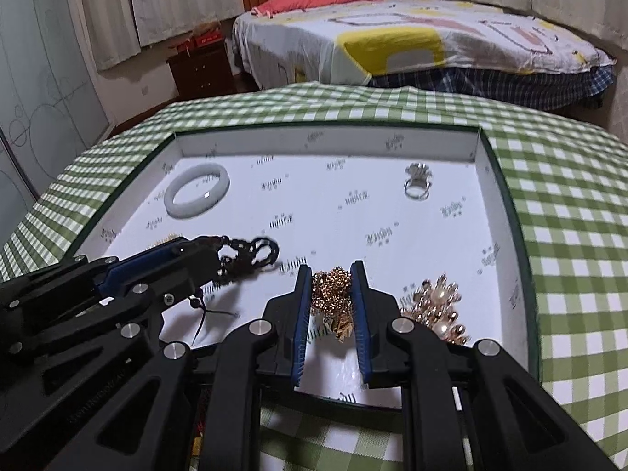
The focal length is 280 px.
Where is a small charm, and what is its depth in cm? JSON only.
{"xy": [418, 186], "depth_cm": 21.6}
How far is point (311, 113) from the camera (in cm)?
32.8
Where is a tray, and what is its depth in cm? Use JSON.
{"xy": [321, 188], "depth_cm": 23.0}
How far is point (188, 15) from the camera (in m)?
1.693
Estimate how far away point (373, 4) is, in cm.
133.5
